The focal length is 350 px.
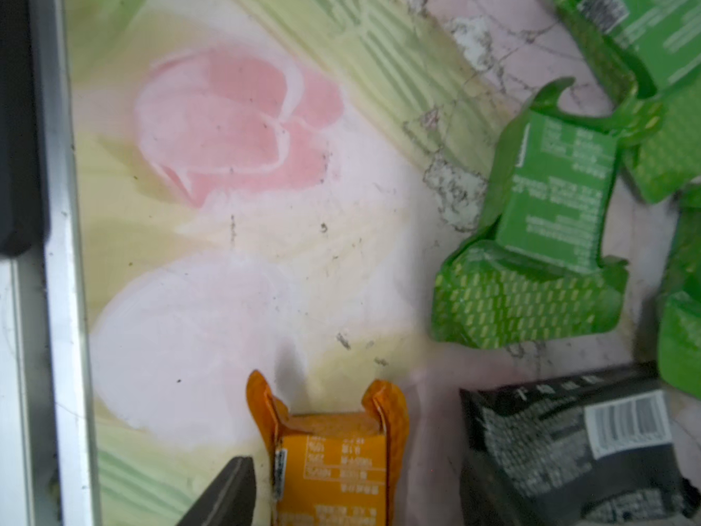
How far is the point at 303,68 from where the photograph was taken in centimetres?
12.2

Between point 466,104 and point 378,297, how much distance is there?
70mm

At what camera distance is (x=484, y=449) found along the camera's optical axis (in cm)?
9.7

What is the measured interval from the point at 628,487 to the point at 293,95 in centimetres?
15.5

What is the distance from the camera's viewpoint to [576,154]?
0.11 meters

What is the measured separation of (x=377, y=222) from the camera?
12.1 centimetres

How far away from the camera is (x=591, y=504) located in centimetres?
9.9

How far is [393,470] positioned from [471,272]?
0.06 metres

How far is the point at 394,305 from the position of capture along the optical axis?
0.12 meters

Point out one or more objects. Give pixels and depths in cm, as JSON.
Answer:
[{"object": "orange packet", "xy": [329, 499], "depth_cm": 9.6}]

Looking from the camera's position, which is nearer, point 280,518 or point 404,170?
point 280,518

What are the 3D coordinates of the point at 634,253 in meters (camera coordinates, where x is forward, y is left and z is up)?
(0.126, -0.102, 0.003)

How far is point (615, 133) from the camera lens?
0.361 feet

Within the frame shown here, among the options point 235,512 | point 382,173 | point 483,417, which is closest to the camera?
point 235,512

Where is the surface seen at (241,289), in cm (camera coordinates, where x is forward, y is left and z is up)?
(11.6, 3.6, -0.8)

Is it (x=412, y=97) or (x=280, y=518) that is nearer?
(x=280, y=518)

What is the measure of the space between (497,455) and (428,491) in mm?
31

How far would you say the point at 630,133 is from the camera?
0.369 feet
